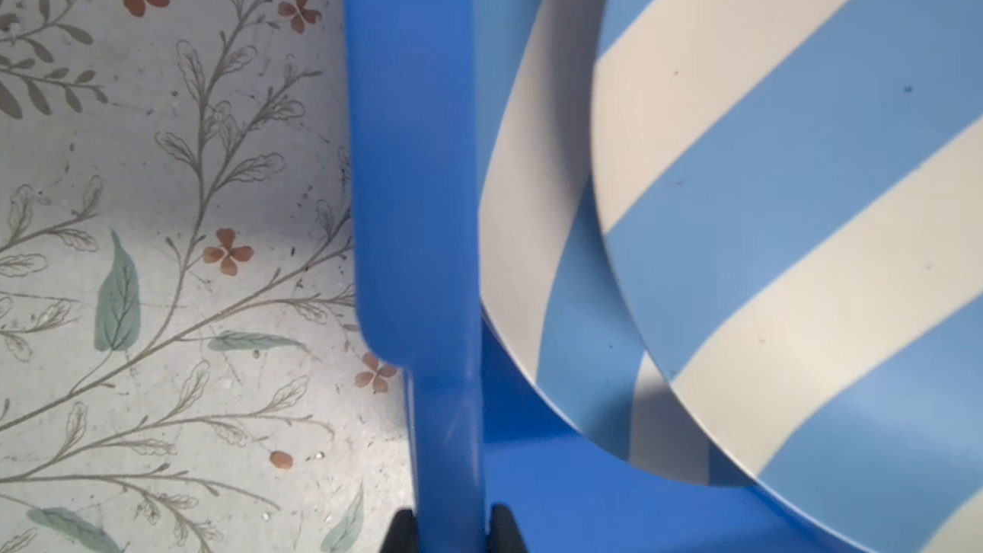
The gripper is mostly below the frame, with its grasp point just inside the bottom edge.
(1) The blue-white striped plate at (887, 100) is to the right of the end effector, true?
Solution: yes
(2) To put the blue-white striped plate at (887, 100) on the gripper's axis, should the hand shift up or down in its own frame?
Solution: up
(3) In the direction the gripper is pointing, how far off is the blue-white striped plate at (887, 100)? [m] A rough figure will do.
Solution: roughly 0.04 metres
